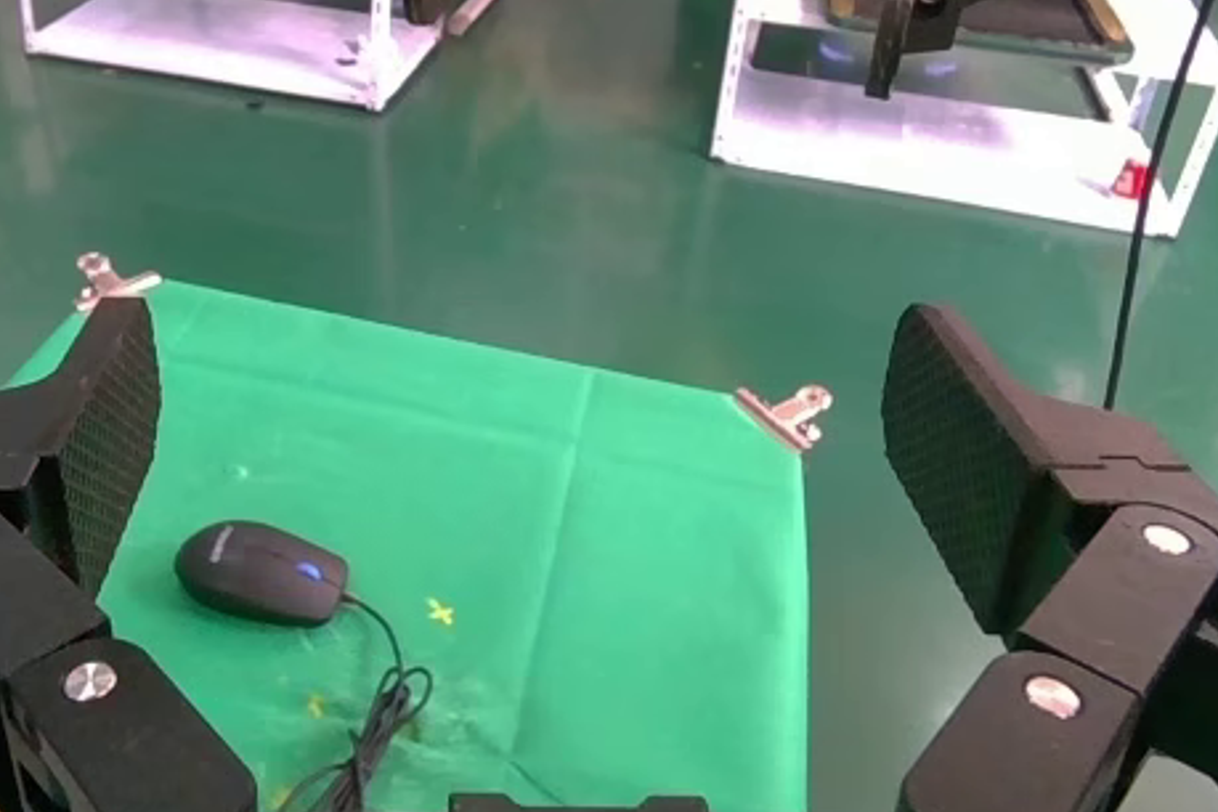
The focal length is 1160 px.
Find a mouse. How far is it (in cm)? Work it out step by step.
Location: (256, 571)
Opposite edges: (179, 556), (343, 589)
Size in the image = √((343 − 179)² + (589 − 556)²) = 167 px
True size ≈ 10.0 cm
Depth = focal length × true size ÷ size in the image = 1160 × 10.0 ÷ 167 = 69.5 cm
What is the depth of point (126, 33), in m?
2.500
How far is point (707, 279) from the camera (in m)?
1.832
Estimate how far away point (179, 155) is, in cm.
206.8
